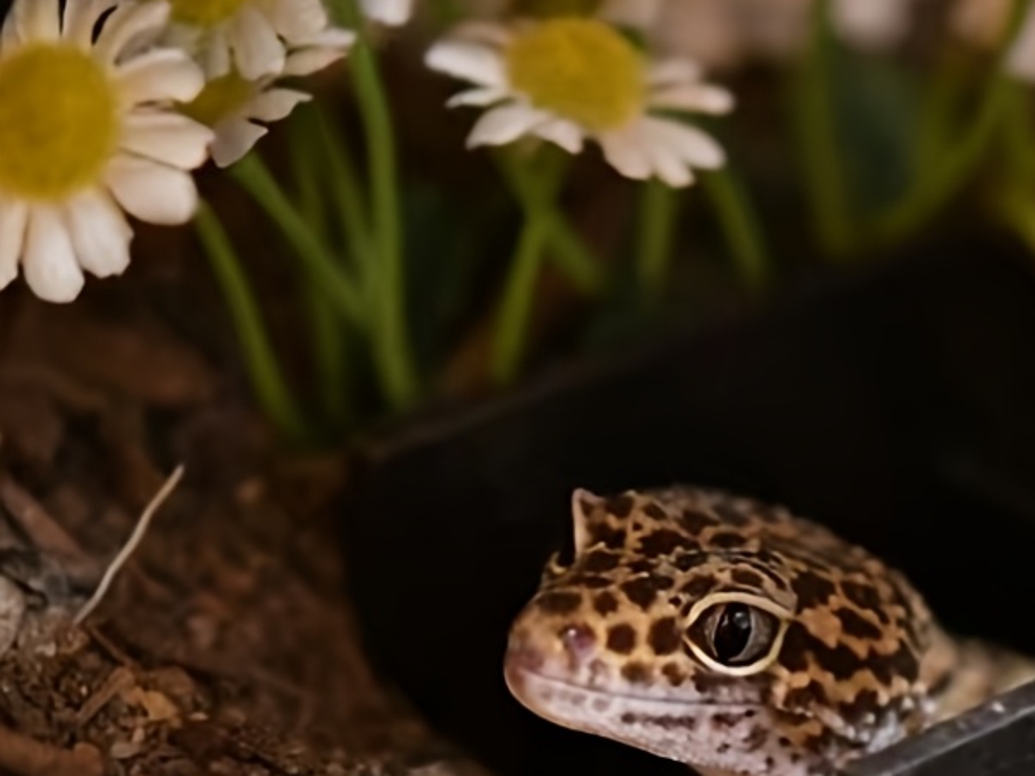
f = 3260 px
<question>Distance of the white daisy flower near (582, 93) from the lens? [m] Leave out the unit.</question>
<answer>0.261</answer>
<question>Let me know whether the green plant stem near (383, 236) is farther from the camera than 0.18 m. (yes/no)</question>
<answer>Yes</answer>
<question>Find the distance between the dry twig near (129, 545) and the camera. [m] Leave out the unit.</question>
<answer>0.262</answer>
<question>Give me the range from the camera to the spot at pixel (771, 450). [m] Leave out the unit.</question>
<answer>0.299</answer>
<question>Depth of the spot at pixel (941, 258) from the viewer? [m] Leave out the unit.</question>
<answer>0.303</answer>
